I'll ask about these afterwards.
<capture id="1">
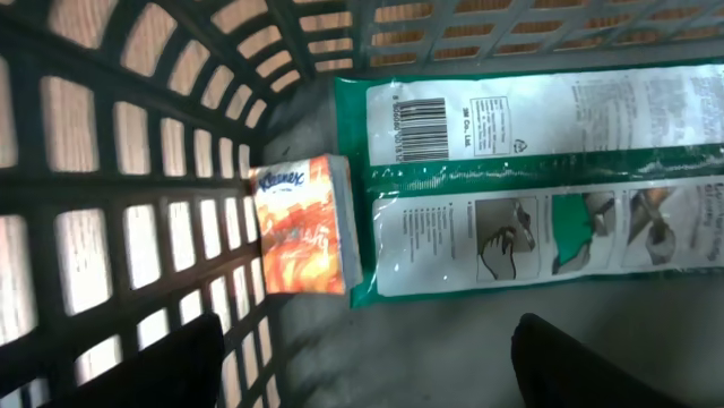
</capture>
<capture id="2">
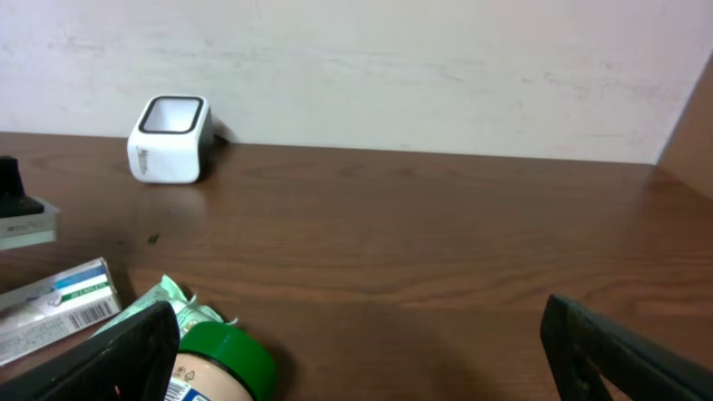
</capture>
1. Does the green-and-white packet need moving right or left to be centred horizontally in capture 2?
right
